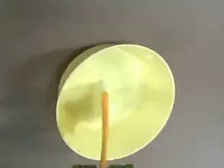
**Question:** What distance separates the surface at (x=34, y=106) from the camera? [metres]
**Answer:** 0.27 m.

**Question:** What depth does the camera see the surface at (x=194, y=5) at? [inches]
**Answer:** The camera is 11 in from the surface at (x=194, y=5).

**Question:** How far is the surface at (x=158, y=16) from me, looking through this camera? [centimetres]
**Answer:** It's 28 cm away.

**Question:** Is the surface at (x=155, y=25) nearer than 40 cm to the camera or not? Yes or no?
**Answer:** yes

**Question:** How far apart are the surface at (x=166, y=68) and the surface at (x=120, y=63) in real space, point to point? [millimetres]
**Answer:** Just about 49 mm.

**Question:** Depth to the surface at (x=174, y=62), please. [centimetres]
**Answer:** The surface at (x=174, y=62) sits about 31 cm away.

